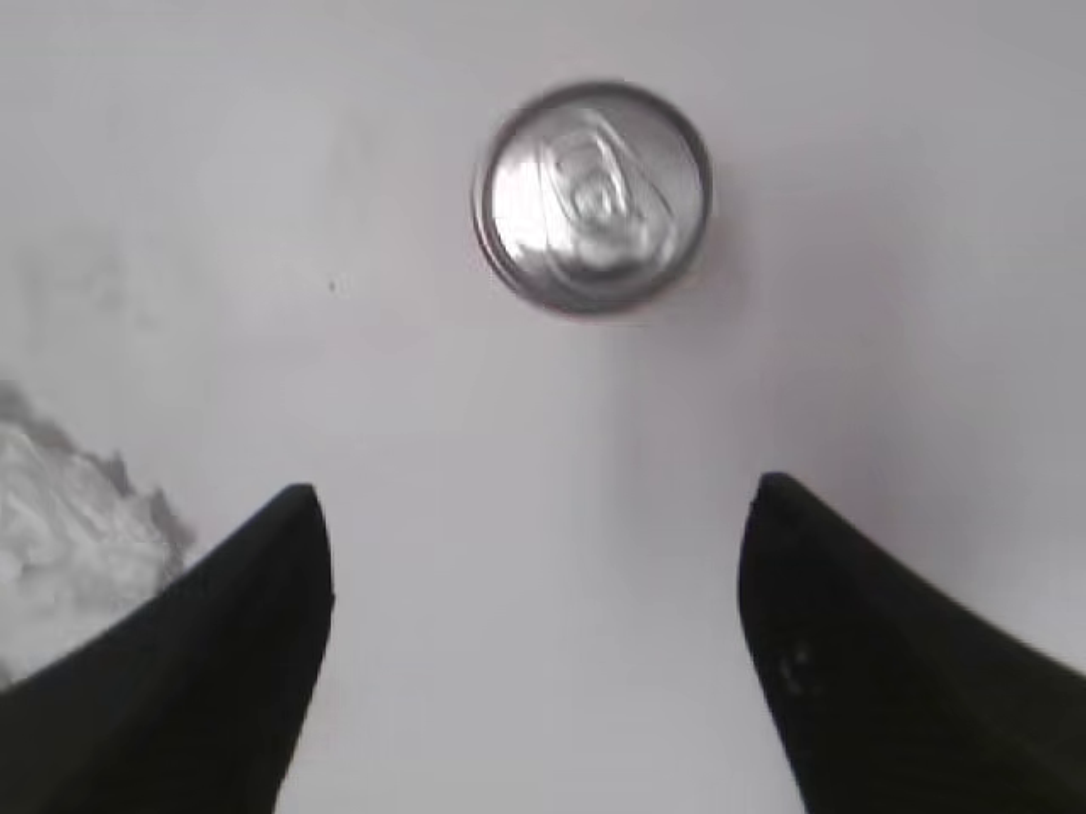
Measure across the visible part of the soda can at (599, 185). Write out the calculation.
Physical size: about 5.5 cm
Edge pixels: (540, 306), (647, 91)
Apparent size = sqrt((647 - 540)^2 + (306 - 91)^2) = 240 px
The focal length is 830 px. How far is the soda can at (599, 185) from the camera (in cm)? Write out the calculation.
Depth = focal length * physical size / apparent size = 830 * 5.5 / 240 = 19.0 cm
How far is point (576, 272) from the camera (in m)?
0.18
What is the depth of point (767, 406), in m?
0.33
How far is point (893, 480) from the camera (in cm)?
33.9
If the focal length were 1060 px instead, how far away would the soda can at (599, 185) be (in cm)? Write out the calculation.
Depth = focal length * physical size / apparent size = 1060 * 5.5 / 240 = 24.3 cm
